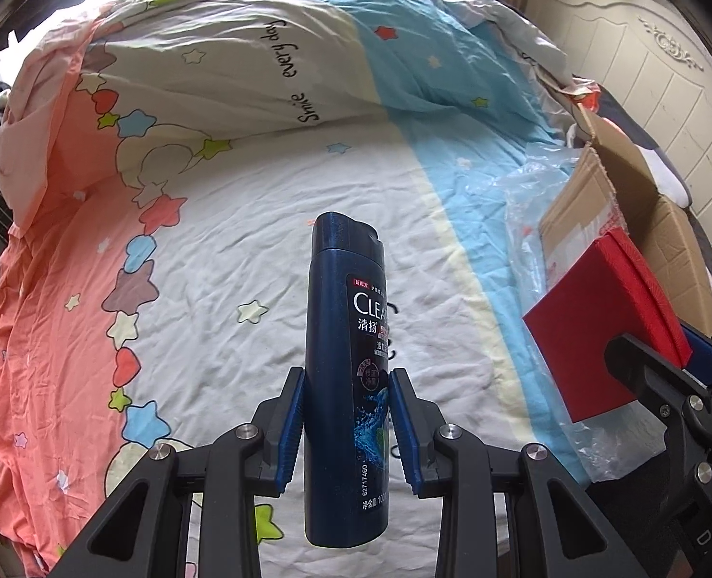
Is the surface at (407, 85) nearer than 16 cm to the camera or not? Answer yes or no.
no

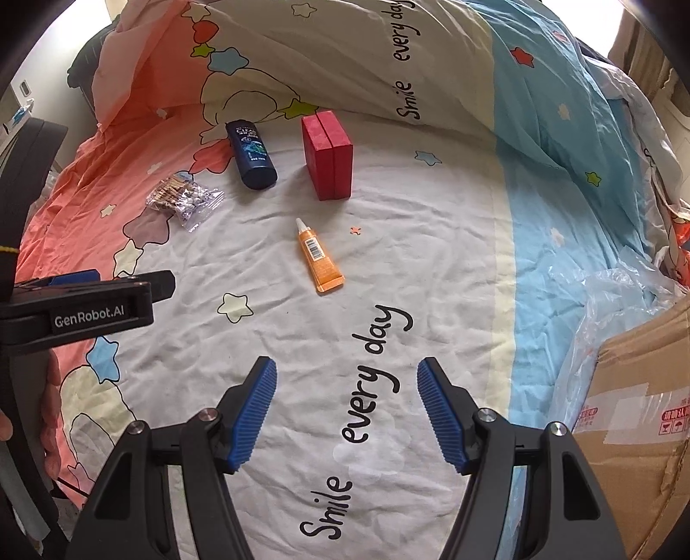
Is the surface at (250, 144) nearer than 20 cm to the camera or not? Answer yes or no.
no

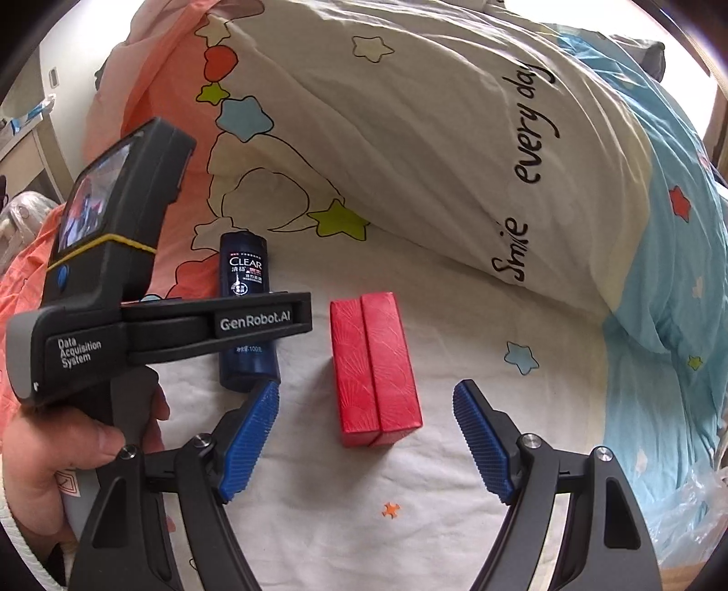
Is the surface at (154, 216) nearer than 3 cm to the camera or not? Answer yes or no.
no

